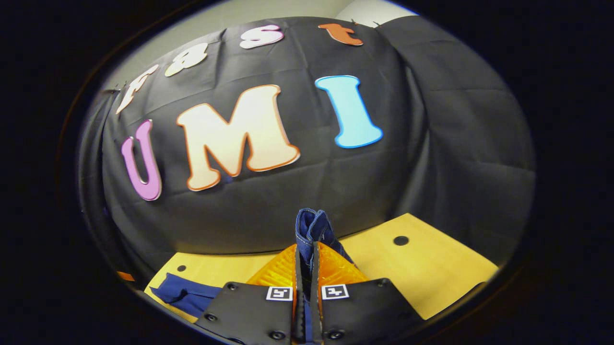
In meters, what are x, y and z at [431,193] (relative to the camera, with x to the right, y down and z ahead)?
(0.565, 0.091, 0.532)

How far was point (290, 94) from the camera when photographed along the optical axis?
39.6 centimetres

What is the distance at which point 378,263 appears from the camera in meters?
0.369

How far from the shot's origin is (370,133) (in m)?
0.470

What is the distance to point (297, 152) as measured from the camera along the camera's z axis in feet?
1.434

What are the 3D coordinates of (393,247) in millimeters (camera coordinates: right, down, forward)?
(299, 282, 426)

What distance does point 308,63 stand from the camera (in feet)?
1.250

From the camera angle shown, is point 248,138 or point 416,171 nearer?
point 248,138

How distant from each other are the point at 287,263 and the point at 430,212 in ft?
2.490

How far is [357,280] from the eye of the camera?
0.072 metres

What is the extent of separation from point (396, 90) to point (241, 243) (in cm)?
90.8

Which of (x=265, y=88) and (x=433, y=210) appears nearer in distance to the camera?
(x=265, y=88)

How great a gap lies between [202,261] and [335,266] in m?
0.675

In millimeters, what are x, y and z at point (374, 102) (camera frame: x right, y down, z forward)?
(240, -299, 455)

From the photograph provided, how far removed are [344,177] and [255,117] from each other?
0.343 m

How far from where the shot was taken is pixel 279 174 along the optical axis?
0.443 meters

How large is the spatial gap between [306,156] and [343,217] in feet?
0.917

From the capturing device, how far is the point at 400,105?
0.475m

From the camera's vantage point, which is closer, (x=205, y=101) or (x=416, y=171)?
(x=205, y=101)

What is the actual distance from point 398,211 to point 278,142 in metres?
0.602

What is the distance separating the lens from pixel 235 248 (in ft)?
1.552
